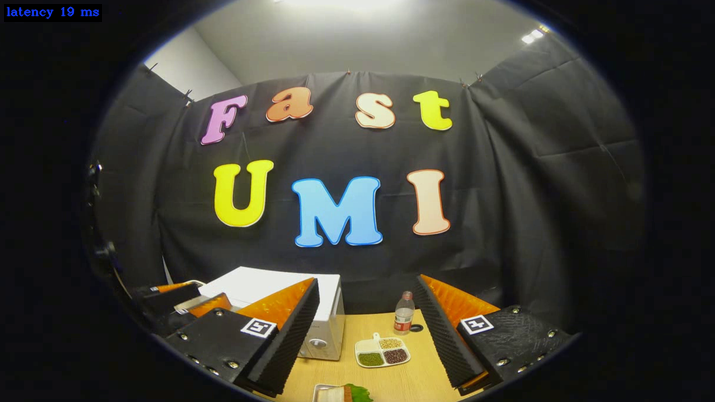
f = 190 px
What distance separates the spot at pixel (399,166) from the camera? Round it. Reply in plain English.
From the lens, the spot at pixel (399,166) is about 30 inches away.
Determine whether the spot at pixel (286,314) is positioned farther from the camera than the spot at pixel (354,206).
no
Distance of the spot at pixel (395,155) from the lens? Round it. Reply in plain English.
The camera sees the spot at pixel (395,155) at a depth of 30 inches.
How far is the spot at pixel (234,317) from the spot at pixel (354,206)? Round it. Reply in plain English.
The distance separating the spot at pixel (234,317) and the spot at pixel (354,206) is roughly 27 inches.
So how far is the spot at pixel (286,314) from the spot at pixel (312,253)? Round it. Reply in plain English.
The straight-line distance between the spot at pixel (286,314) and the spot at pixel (312,253) is 26 inches.
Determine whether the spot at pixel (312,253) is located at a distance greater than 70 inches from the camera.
no
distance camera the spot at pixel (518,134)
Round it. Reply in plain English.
Looking through the camera, the spot at pixel (518,134) is about 22 inches away.
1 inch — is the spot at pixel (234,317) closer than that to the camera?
no
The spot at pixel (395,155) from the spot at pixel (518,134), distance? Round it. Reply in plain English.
From the spot at pixel (395,155) to the spot at pixel (518,134) it is 24 inches.
